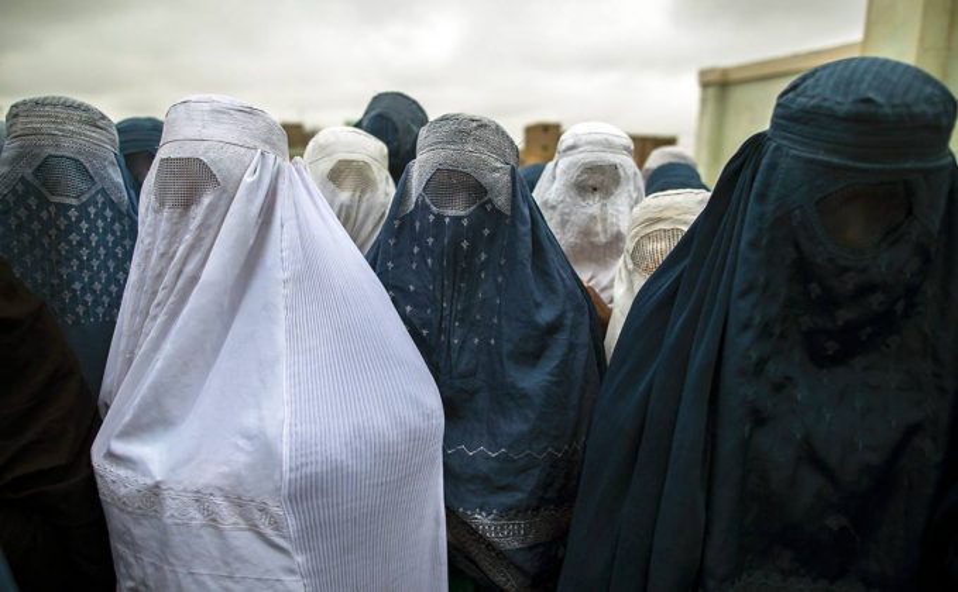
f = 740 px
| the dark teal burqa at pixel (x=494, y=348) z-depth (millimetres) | 1236 |
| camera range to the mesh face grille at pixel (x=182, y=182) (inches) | 45 |
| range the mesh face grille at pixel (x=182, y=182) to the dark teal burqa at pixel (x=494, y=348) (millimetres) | 558 |
